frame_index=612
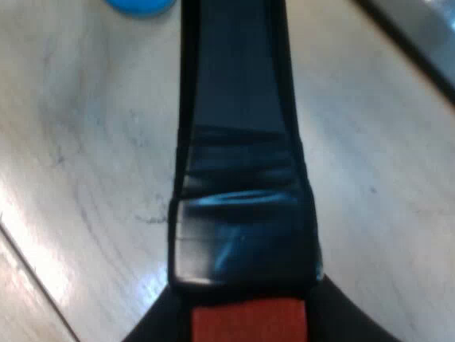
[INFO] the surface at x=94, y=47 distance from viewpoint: 29.0 cm.
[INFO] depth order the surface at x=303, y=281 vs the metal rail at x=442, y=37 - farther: The metal rail at x=442, y=37.
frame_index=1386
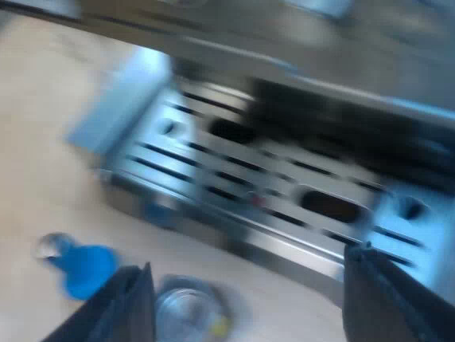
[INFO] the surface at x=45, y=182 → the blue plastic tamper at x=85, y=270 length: 14.6 cm.
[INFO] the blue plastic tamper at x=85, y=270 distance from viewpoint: 42.0 cm.
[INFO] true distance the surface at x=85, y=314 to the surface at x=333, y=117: 34.2 cm.
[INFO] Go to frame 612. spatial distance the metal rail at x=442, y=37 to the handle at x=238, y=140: 21.7 cm.
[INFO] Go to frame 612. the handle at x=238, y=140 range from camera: 8.4 cm.
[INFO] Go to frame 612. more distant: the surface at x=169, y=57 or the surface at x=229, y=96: The surface at x=169, y=57.
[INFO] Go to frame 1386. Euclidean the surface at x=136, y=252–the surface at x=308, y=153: 18.3 cm.
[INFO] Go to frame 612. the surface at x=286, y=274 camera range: 7.8 cm.
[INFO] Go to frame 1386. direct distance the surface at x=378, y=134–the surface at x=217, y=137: 13.5 cm.
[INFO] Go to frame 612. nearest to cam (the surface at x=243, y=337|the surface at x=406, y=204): The surface at x=243, y=337.
